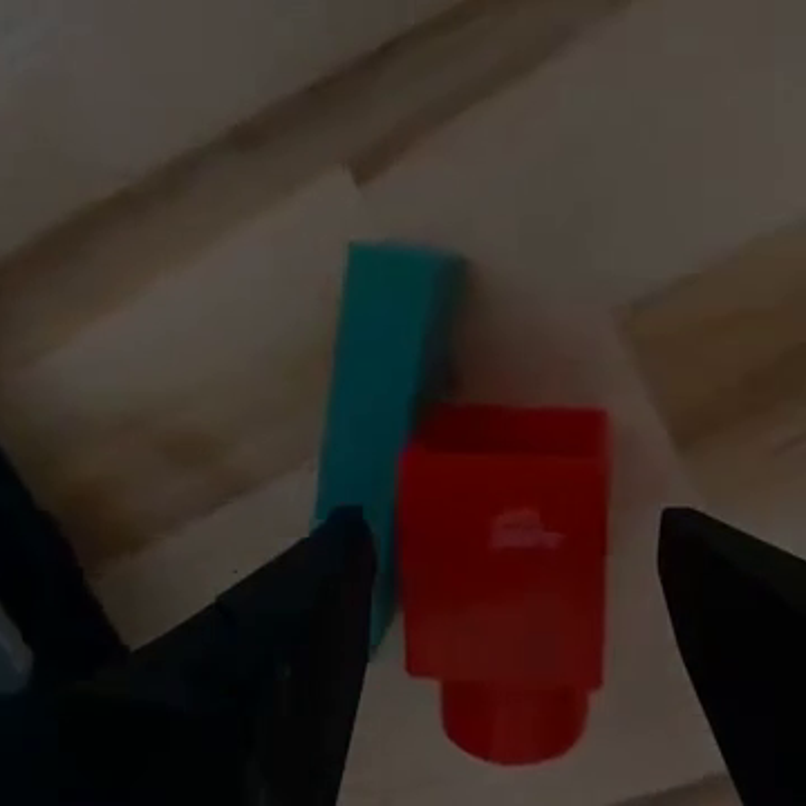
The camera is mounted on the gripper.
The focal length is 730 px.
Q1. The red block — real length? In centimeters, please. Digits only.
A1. 6.0

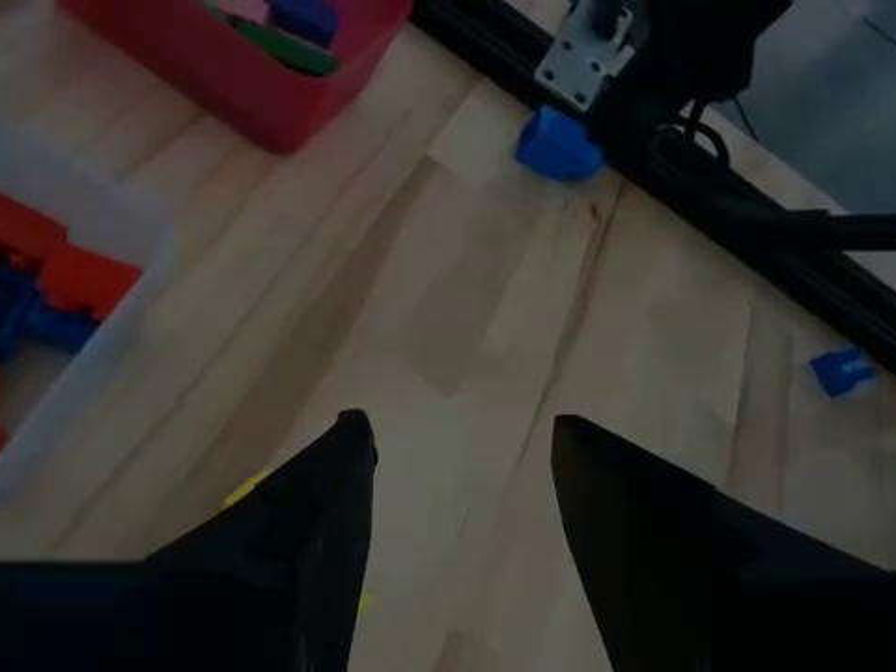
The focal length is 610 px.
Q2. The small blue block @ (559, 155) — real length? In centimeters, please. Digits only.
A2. 6.2

